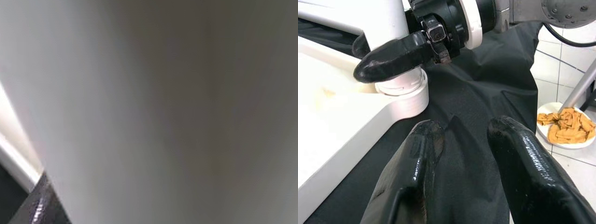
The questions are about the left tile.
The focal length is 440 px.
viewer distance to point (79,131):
2 inches
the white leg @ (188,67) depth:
2 inches
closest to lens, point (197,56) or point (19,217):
Point (197,56)
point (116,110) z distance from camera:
2 inches
